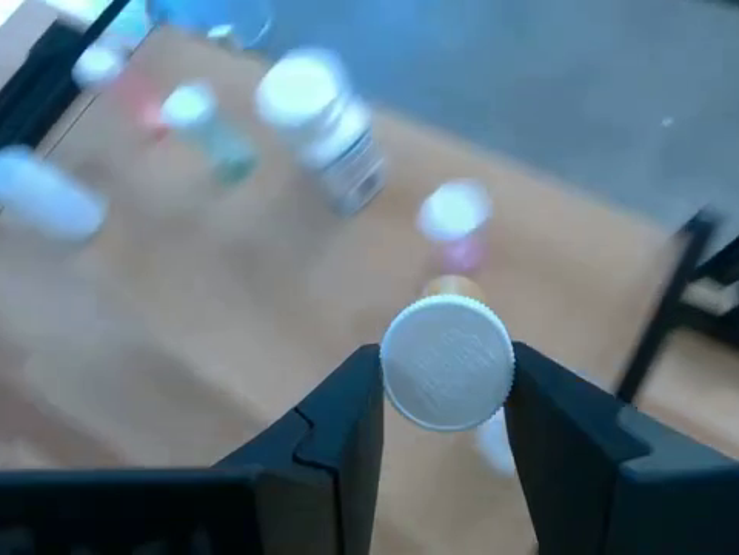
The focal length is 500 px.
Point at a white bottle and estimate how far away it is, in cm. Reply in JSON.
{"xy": [19, 184], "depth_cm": 27.2}
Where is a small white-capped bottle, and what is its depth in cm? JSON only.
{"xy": [191, 108], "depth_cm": 26.9}
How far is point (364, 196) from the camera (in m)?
0.295
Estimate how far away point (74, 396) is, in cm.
45.4
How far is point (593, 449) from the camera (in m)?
0.064
